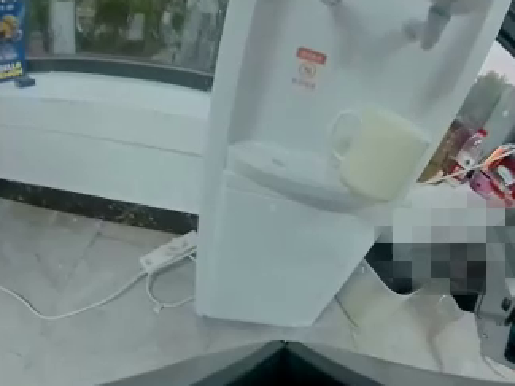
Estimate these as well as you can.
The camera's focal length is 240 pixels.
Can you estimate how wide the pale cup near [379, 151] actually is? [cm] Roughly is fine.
11 centimeters

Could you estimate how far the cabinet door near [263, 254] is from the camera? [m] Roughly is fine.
0.43 meters

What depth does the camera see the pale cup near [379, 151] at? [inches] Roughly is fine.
10 inches

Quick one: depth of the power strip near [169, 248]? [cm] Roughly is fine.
66 centimeters

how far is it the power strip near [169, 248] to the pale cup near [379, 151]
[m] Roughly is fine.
0.62 meters

